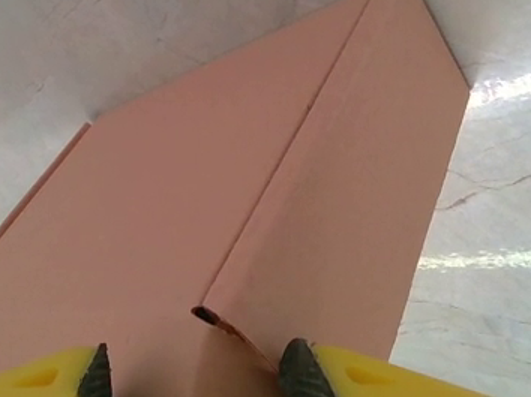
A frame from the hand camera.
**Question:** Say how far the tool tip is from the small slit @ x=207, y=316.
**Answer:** 9 millimetres.

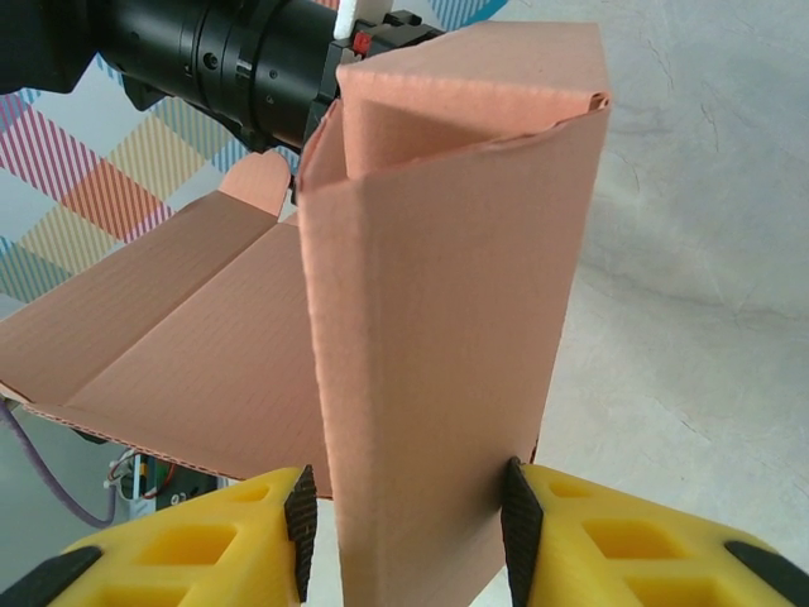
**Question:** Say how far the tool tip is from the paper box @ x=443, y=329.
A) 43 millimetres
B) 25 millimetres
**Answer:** A) 43 millimetres

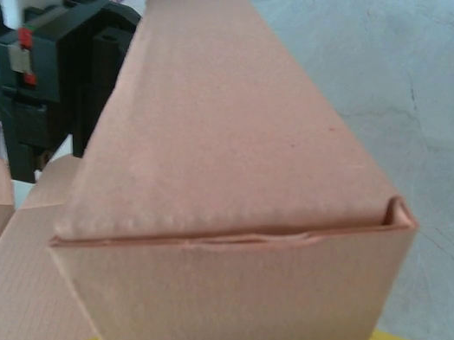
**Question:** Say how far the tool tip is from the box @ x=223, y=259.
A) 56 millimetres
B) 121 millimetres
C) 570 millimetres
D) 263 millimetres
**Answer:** A) 56 millimetres

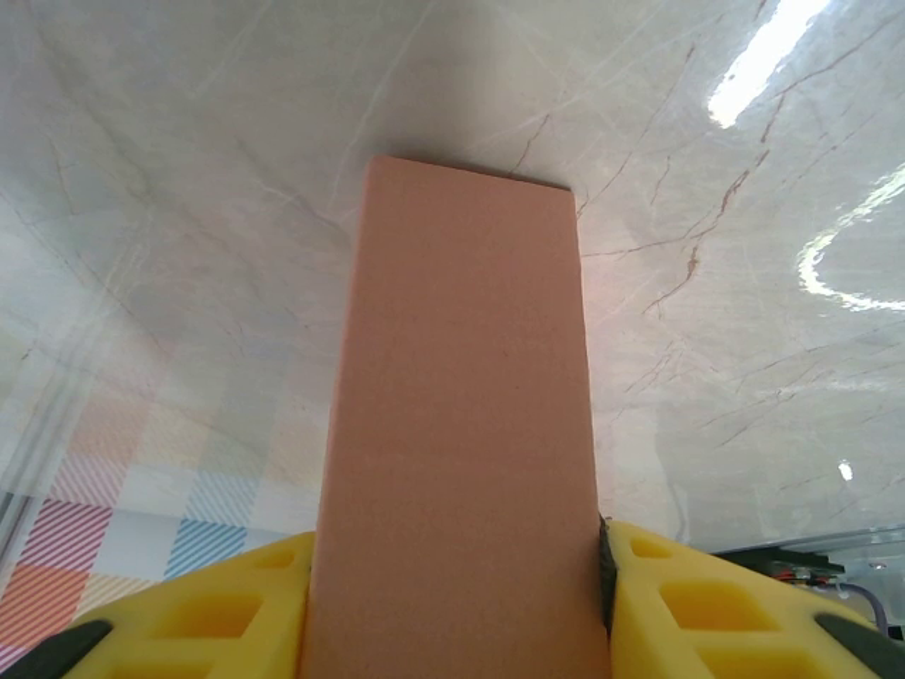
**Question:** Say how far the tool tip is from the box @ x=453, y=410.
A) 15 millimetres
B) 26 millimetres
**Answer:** B) 26 millimetres

